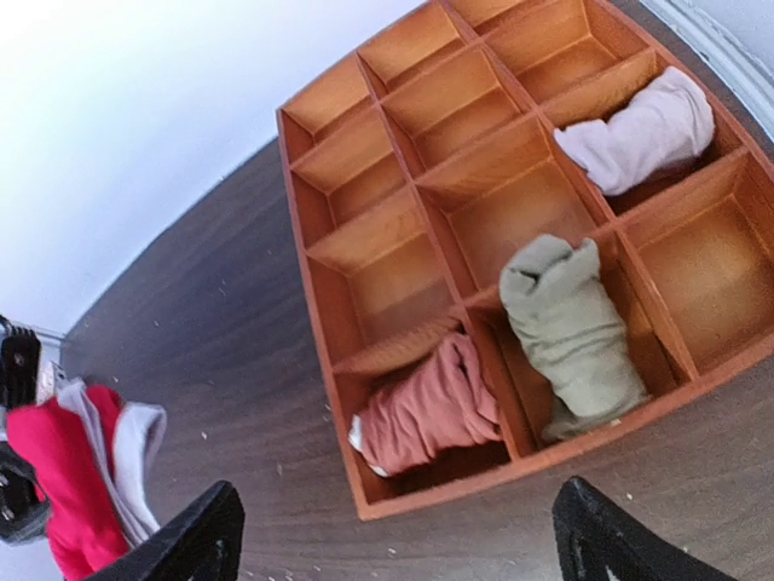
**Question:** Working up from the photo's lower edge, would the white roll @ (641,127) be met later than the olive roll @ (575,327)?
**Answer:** Yes.

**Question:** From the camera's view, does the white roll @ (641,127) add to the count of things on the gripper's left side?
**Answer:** No.

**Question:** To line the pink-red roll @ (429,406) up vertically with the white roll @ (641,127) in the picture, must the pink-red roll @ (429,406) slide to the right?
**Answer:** Yes.

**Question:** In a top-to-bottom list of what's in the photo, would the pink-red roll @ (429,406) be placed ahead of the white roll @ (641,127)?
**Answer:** No.

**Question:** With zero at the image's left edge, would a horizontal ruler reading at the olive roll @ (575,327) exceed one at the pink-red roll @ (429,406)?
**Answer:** Yes.

